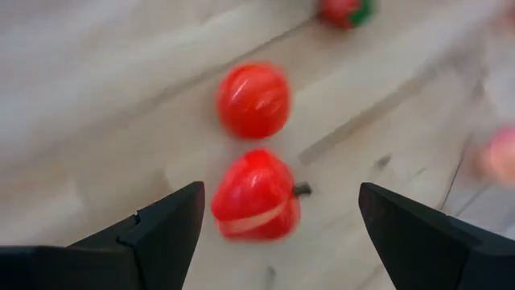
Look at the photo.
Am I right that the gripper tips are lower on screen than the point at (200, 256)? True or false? false
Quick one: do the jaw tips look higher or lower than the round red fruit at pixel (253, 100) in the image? lower
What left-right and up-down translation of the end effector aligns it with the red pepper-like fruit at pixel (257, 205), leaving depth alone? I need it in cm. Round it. left 1 cm and down 3 cm
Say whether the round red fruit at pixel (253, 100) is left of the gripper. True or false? true
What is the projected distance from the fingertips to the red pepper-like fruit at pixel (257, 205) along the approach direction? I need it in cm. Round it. 3 cm
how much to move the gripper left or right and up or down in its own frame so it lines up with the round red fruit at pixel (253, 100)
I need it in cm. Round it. left 1 cm and up 3 cm
